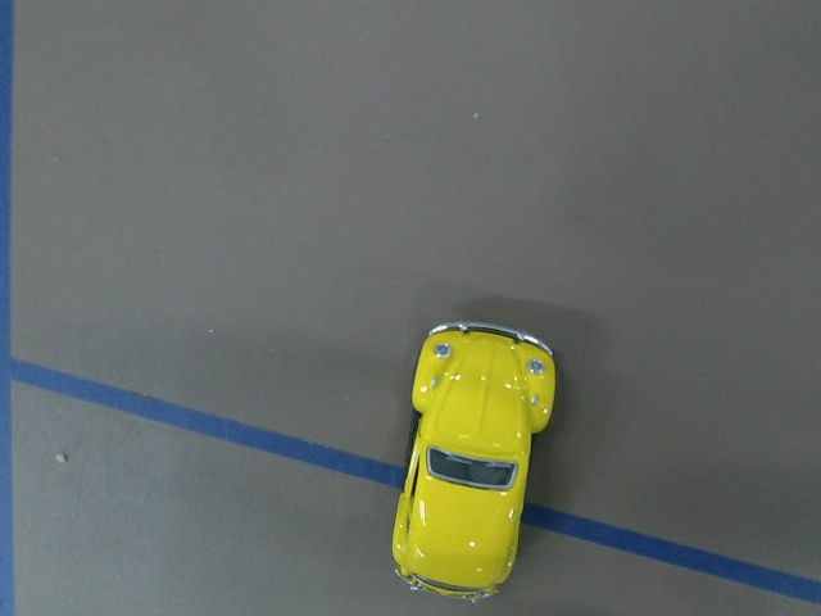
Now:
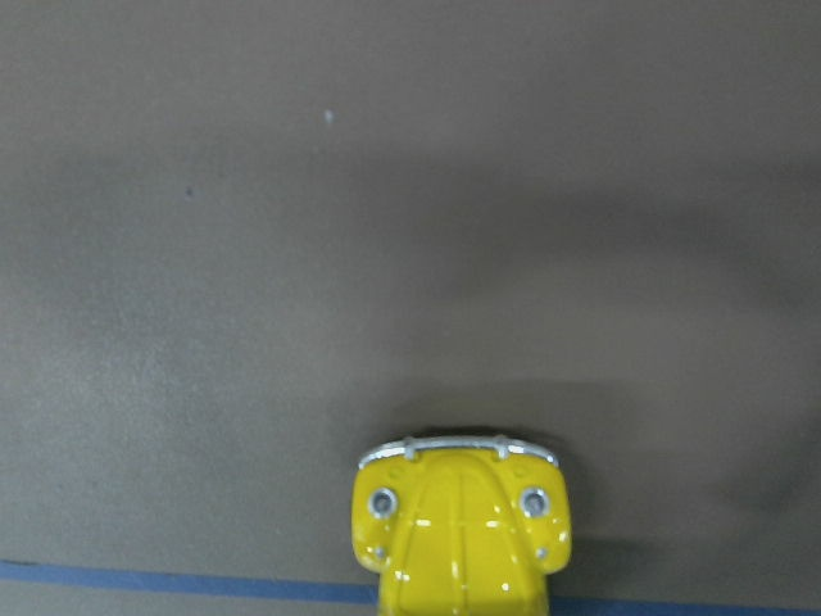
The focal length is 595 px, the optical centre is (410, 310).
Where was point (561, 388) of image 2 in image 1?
[559, 309]
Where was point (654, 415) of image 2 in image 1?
[613, 340]
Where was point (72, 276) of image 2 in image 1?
[296, 177]
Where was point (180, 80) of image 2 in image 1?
[402, 81]
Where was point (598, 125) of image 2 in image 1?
[603, 145]
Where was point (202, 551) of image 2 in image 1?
[286, 407]
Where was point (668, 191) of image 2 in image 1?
[635, 189]
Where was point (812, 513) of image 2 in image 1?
[709, 446]
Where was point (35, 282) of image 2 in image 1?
[272, 177]
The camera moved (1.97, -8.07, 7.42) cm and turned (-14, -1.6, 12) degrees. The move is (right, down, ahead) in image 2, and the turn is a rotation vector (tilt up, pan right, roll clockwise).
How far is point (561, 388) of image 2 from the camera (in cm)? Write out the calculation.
In image 1: (559, 309)
Lens distortion: small
Without the rotation = (559, 309) rotated by (14, 1.6, -12) degrees = (563, 126)
Parallax in y = 126 - 388 = -262 px
Pixels from centre = 126 - 310 = -184 px
Depth = (focal length · move down - pixels from centre · move ahead) / parallax = (595 · (-8.07) - (-184) · 7.42) / (-262) = (-4801.65 - (-1365.28)) / (-262) = -3436.37 / (-262) = 13.1 cm
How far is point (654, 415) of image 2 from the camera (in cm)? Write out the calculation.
In image 1: (613, 340)
Lens distortion: small
Without the rotation = (613, 340) rotated by (14, 1.6, -12) degrees = (624, 147)
Parallax in y = 147 - 415 = -268 px
Pixels from centre = 147 - 310 = -163 px
Depth = (focal length · move down - pixels from centre · move ahead) / parallax = (595 · (-8.07) - (-163) · 7.42) / (-268) = (-4801.65 - (-1209.46)) / (-268) = -3592.19 / (-268) = 13.4 cm
